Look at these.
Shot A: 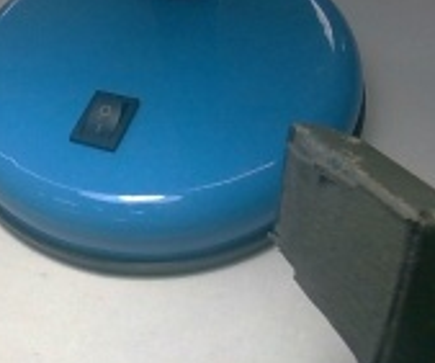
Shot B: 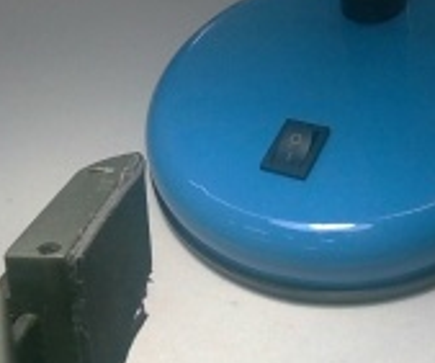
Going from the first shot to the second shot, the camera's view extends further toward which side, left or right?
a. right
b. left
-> b
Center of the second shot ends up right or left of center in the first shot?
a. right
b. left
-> b
